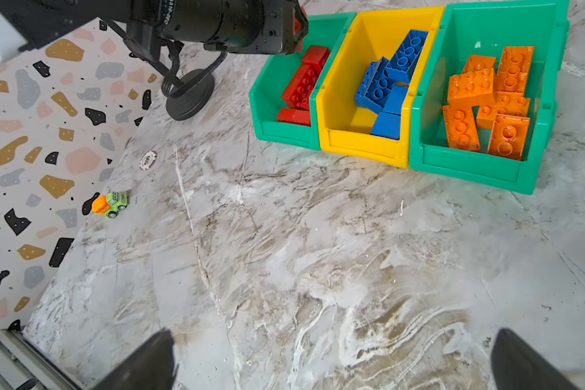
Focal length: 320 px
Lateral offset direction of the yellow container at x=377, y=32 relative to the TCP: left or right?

right

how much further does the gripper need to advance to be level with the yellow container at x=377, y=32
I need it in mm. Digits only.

413

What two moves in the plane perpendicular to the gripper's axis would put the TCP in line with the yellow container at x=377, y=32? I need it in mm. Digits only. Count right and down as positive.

[56, -41]

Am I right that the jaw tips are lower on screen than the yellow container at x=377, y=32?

yes

